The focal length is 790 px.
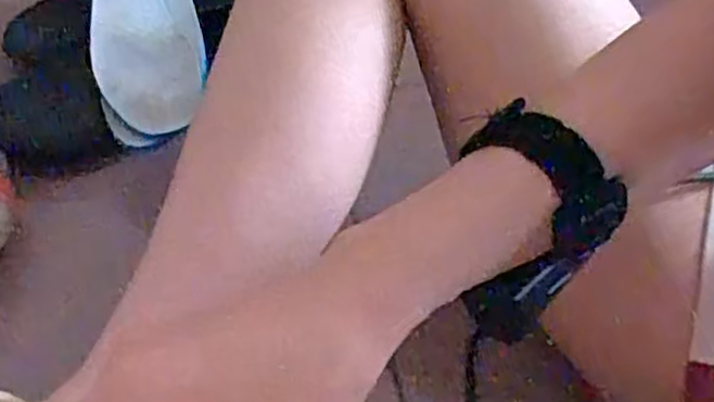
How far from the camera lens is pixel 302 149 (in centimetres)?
42.9

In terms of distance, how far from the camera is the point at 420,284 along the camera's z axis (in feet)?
0.97

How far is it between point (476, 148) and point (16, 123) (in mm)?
376

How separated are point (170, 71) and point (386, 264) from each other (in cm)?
34.2

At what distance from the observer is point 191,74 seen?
0.58m

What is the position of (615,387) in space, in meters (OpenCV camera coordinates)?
(0.137, 0.097, 0.456)

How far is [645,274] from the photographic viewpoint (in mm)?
444

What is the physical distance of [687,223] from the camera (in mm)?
437

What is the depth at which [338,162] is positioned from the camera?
0.43 metres

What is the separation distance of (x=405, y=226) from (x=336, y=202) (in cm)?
12.7

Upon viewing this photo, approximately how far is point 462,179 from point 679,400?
20.7 cm

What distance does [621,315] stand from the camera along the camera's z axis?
45.1 cm

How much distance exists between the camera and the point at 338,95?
0.44 metres

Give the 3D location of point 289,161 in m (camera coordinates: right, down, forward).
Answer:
(-0.038, -0.023, 0.426)

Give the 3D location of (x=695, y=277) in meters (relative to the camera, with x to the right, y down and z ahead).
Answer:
(0.173, 0.037, 0.435)

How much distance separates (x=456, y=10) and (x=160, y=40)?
0.25 meters

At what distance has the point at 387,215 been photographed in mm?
310

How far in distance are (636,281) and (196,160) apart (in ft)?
0.80
